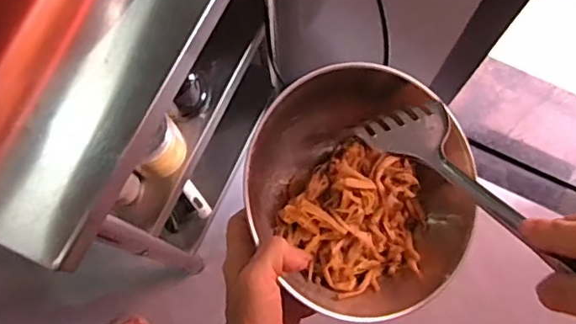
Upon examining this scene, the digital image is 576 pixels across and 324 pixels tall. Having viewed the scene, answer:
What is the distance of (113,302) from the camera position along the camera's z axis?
1312mm

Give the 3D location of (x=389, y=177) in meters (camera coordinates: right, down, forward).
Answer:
(0.082, 0.012, 0.453)

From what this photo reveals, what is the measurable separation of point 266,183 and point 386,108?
123 mm

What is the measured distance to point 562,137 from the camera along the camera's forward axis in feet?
4.39

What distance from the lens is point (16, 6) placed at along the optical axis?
1.821 ft

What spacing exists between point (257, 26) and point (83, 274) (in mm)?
770

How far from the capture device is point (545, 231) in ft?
0.92

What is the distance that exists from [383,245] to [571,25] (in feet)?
4.57

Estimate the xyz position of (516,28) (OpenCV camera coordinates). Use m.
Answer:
(0.657, -0.384, 1.592)

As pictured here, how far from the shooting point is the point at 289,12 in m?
0.99

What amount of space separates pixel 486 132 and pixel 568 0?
54.7 cm

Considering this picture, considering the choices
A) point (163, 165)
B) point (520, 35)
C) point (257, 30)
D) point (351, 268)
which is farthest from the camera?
point (520, 35)

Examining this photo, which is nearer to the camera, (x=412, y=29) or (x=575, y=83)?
(x=412, y=29)

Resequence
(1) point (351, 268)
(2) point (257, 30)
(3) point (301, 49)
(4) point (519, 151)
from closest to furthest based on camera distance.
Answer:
(1) point (351, 268) < (2) point (257, 30) < (3) point (301, 49) < (4) point (519, 151)

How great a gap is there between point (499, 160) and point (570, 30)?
569 mm

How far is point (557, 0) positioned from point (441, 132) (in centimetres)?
140.1

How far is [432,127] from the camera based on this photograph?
0.38 meters

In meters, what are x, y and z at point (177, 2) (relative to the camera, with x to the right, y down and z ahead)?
(-0.188, -0.269, 0.959)

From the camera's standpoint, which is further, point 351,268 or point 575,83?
point 575,83

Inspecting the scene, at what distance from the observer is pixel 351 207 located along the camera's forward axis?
430mm

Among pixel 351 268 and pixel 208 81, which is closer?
pixel 351 268

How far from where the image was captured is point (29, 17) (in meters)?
0.57

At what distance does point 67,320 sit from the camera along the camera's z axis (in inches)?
51.56
